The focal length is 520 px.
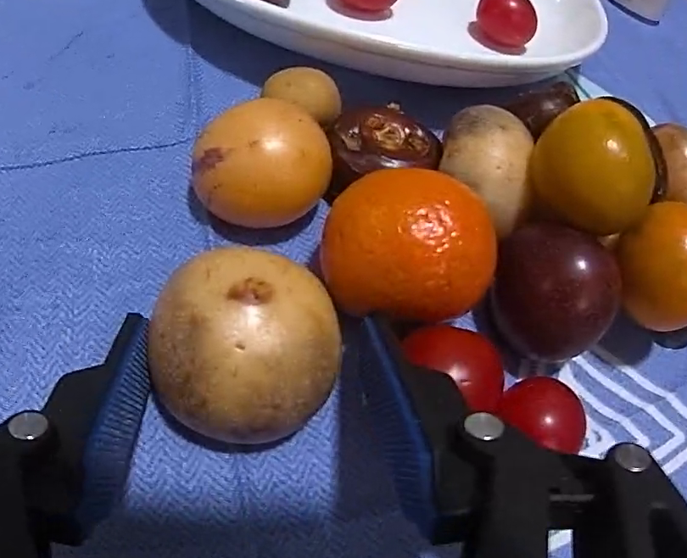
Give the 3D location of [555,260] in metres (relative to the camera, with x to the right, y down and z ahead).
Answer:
(0.056, -0.003, 0.129)

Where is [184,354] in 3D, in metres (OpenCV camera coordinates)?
(-0.031, 0.016, 0.101)

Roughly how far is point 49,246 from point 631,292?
17.3 cm

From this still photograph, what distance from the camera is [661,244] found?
0.424ft

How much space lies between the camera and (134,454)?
0.113 meters

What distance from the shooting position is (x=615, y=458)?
0.076 meters

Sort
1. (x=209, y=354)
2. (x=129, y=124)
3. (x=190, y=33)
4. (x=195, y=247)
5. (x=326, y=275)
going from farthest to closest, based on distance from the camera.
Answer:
(x=190, y=33), (x=129, y=124), (x=195, y=247), (x=326, y=275), (x=209, y=354)

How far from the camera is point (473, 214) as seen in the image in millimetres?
122

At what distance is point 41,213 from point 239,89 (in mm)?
90

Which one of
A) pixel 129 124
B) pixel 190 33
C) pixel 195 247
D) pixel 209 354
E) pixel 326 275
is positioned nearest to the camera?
pixel 209 354

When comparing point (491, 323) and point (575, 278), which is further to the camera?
point (491, 323)

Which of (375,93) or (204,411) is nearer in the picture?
(204,411)

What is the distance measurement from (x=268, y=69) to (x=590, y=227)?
141mm

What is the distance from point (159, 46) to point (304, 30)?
0.247ft

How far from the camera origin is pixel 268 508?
115 mm

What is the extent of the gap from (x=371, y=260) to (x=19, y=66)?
176 mm

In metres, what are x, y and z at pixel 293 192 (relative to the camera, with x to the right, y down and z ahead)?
(-0.014, -0.024, 0.142)

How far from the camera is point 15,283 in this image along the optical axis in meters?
0.128

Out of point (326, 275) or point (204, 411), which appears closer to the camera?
point (204, 411)

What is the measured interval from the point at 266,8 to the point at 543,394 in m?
0.150

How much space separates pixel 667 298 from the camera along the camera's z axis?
5.16 inches

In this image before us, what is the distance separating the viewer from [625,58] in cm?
28.8

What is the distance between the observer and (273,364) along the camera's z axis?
10.1 centimetres
